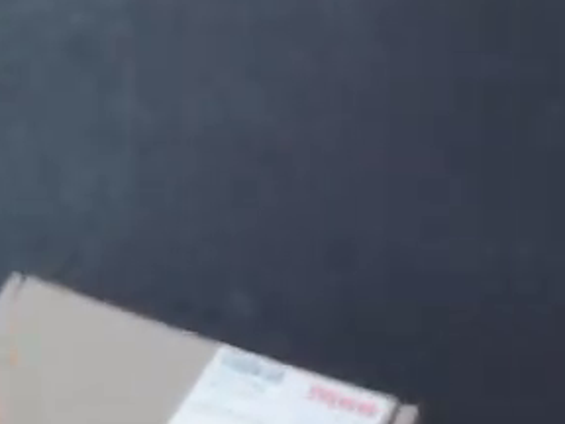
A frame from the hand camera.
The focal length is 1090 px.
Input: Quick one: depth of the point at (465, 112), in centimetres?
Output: It's 61.1 centimetres away.
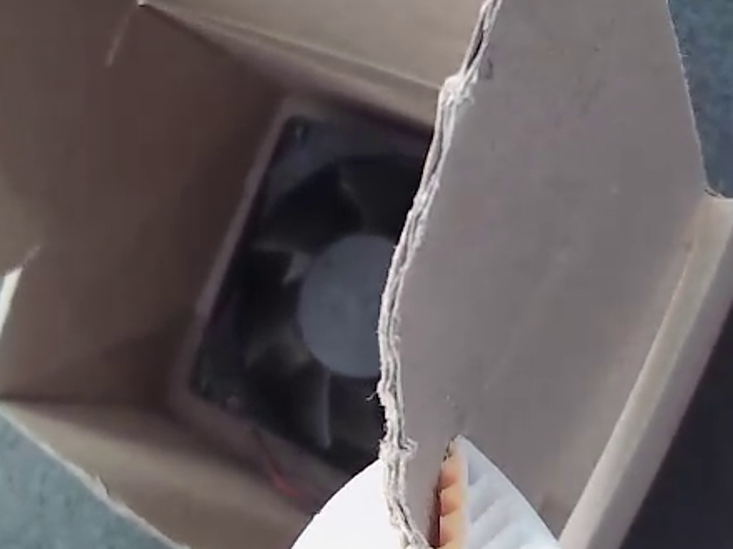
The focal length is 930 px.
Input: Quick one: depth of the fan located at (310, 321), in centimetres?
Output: It's 27.1 centimetres away.
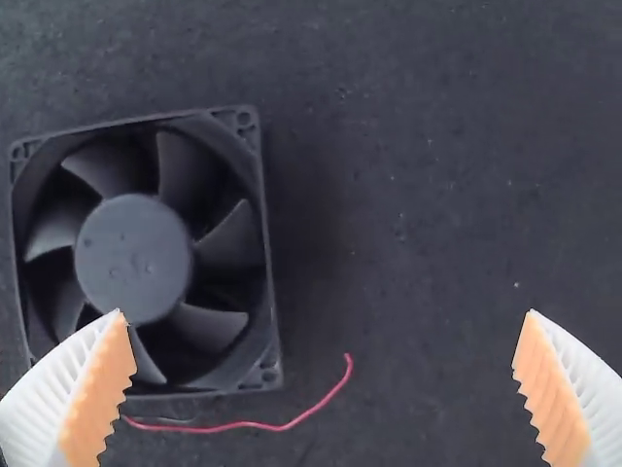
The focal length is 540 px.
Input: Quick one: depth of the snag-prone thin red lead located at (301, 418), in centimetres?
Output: It's 19.9 centimetres away.
